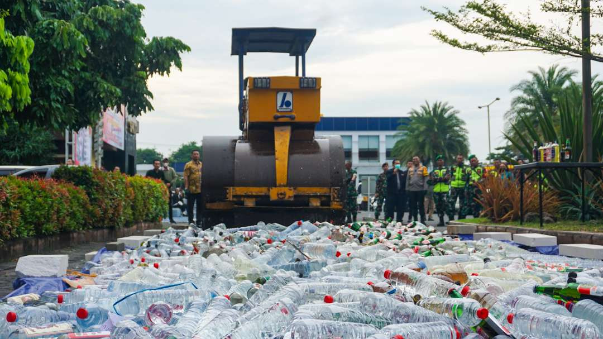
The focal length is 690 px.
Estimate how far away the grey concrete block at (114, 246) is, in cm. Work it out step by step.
Endpoints: (104, 245), (125, 246)
Physical size ≈ 28.2 cm
Size in pixels = √((125 − 104)² + (246 − 245)²) = 21 px
Distance = focal length × physical size ÷ size in pixels = 690 × 28.2 ÷ 21 = 926.6 cm
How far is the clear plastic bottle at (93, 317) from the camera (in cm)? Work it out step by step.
Endpoints: (75, 317), (108, 317)
Physical size ≈ 21.3 cm
Size in pixels = 108 − 75 = 33 px
Distance = focal length × physical size ÷ size in pixels = 690 × 21.3 ÷ 33 = 445.4 cm
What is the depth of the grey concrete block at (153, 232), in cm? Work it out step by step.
Endpoints: (143, 232), (161, 232)
Physical size ≈ 31.7 cm
Size in pixels = 161 − 143 = 18 px
Distance = focal length × physical size ÷ size in pixels = 690 × 31.7 ÷ 18 = 1215.2 cm
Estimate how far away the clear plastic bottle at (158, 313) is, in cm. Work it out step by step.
Endpoints: (145, 313), (173, 313)
Physical size ≈ 18.2 cm
Size in pixels = 173 − 145 = 28 px
Distance = focal length × physical size ÷ size in pixels = 690 × 18.2 ÷ 28 = 448.5 cm
